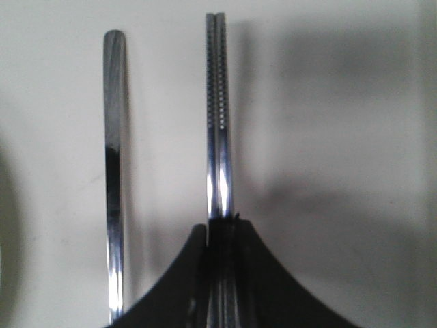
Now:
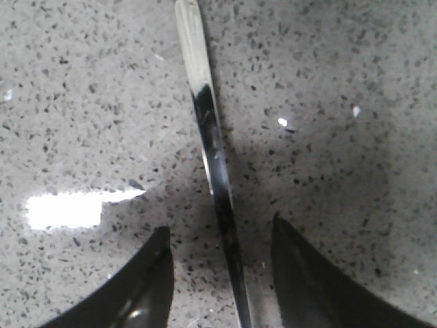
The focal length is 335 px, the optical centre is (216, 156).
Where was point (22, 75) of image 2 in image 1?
out of view
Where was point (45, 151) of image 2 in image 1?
out of view
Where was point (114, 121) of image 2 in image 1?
out of view
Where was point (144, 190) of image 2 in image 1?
out of view
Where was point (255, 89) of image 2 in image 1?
out of view
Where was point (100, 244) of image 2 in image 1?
out of view
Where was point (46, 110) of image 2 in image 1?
out of view
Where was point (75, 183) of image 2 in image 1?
out of view
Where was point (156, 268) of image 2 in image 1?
on the gripper
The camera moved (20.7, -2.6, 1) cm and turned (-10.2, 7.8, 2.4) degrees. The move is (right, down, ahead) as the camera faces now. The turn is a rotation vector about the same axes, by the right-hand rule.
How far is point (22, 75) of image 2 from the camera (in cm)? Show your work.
Match in image 1: out of view, so can't triangulate
Depth by eye: about 12.5 cm
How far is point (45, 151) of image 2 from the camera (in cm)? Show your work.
Match in image 1: out of view, so can't triangulate
Depth by eye: about 12.8 cm
